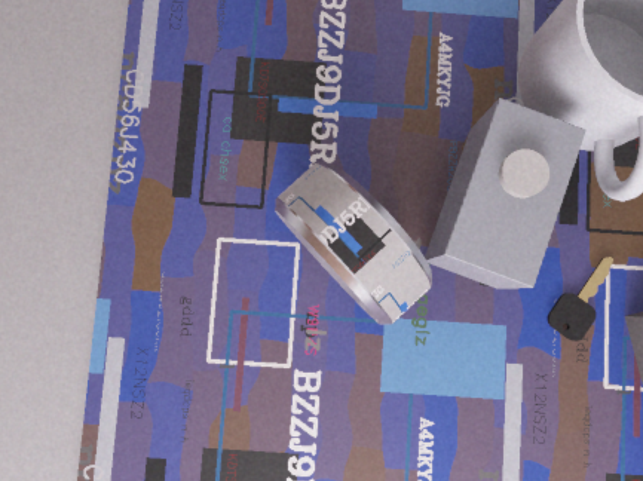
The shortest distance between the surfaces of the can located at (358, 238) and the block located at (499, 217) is 1.0 centimetres.
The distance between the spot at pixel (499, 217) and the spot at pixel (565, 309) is 8.9 centimetres.
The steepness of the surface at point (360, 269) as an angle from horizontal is 16 degrees.
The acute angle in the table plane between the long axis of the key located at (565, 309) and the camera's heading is 35 degrees.
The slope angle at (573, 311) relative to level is 0 degrees.
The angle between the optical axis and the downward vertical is 5 degrees.
